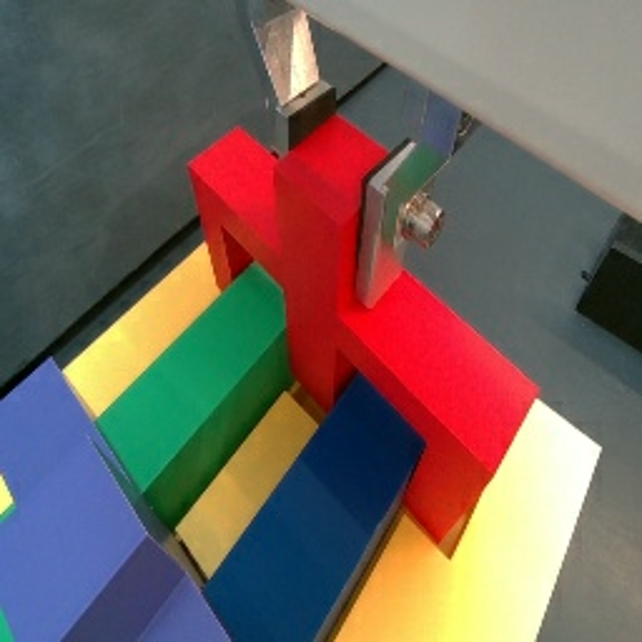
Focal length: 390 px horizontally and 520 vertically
How far into the scene is the spot at pixel (176, 221), counting from the camera? Answer in centimetres. Roughly is fine.
Roughly 33 cm.
How far into the scene is the spot at pixel (527, 216), counting from the camera? Answer in centimetres. Roughly is fine.
Roughly 34 cm.
How far into the scene is the spot at pixel (399, 482), counting from the camera? Answer in centimetres. Roughly is fine.
Roughly 15 cm.
How far into the scene is the spot at pixel (475, 603), counting from the camera? Answer in centimetres. Roughly is fine.
Roughly 15 cm.
How far into the scene is the spot at pixel (525, 487), counting from the camera? Answer in centimetres. Roughly is fine.
Roughly 17 cm.
